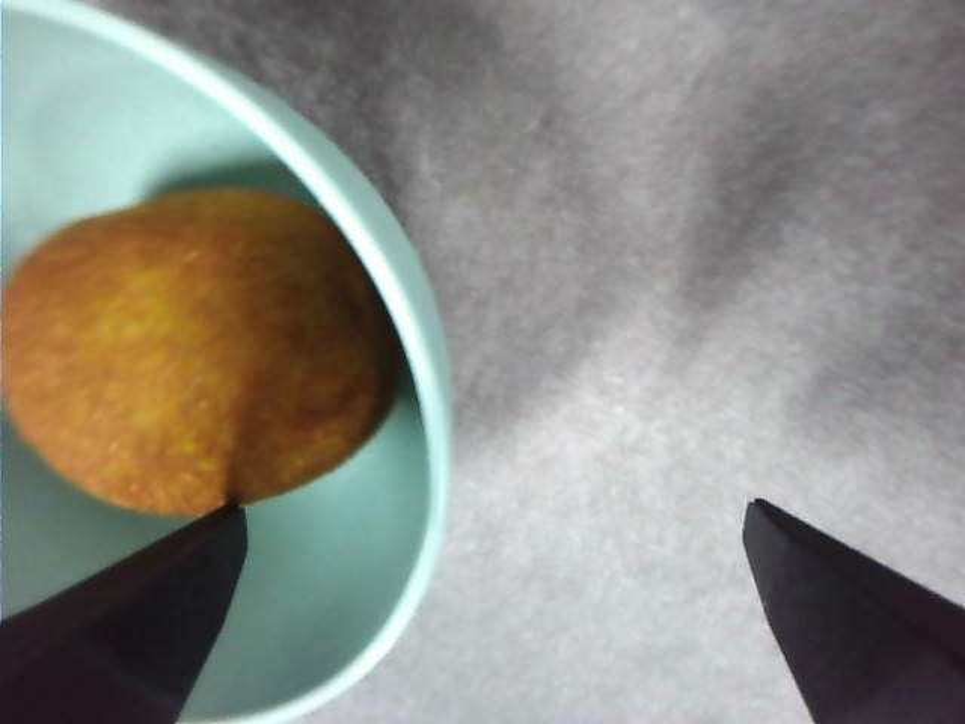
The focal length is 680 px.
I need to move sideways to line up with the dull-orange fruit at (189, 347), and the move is 4.7 centimetres left.
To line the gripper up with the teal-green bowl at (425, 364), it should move 1.0 centimetres left and 4.1 centimetres up.
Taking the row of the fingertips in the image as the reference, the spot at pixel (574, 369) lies above it.
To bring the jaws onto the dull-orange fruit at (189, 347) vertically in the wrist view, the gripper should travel 3.7 centimetres up.
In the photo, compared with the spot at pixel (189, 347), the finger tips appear lower.
